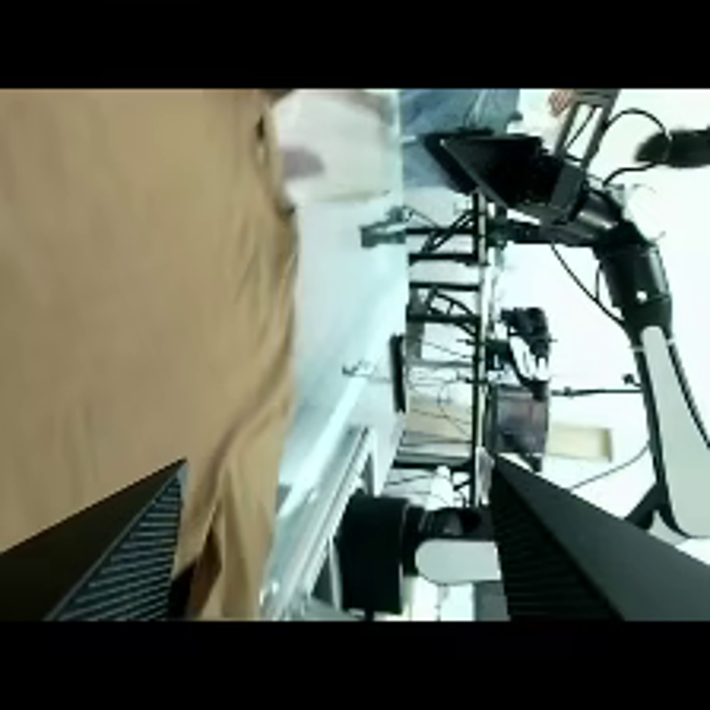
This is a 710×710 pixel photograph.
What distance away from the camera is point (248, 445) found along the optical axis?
0.583m

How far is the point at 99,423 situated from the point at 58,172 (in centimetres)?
12.7

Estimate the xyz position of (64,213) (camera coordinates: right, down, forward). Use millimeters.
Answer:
(-123, -71, 354)

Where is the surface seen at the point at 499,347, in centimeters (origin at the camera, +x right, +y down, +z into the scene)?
(68.8, -8.3, 311.5)

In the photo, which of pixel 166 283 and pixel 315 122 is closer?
pixel 166 283

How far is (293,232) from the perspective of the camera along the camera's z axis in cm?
68.0

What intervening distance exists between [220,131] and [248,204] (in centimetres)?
7.2

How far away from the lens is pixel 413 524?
0.848 meters

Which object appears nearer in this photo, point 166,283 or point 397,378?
point 166,283

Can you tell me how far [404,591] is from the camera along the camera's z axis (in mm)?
857

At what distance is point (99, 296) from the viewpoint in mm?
386

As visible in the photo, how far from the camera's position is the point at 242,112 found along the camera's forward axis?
556 millimetres

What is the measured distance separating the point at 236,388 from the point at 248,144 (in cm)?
18.4

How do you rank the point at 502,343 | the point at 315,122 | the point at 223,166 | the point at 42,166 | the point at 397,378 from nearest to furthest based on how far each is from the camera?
the point at 42,166 < the point at 223,166 < the point at 315,122 < the point at 397,378 < the point at 502,343

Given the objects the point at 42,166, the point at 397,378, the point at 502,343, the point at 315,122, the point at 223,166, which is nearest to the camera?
the point at 42,166

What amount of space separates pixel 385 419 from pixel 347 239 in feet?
1.252

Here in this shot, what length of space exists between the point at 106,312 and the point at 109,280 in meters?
0.017

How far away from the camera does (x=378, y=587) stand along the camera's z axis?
857 mm

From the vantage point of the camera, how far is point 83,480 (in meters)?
0.383

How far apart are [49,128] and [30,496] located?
0.541ft

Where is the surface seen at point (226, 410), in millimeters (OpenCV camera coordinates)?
(-75, 31, 550)

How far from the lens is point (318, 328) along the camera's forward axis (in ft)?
2.682

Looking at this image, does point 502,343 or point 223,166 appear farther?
point 502,343
